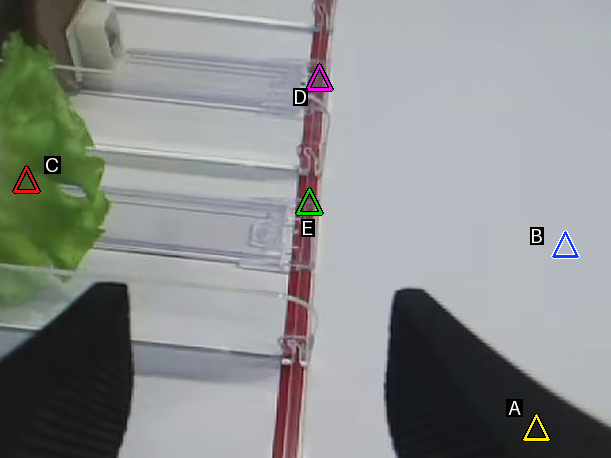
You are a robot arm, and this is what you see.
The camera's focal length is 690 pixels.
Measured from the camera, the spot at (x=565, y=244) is 353 millimetres away.
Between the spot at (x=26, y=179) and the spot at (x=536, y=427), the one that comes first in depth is the spot at (x=536, y=427).
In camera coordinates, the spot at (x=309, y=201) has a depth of 353 millimetres.
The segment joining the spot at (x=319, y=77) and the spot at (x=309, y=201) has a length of 91 millimetres.
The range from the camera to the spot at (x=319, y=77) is 404 millimetres.
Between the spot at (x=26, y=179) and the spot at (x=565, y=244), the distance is 255 millimetres.
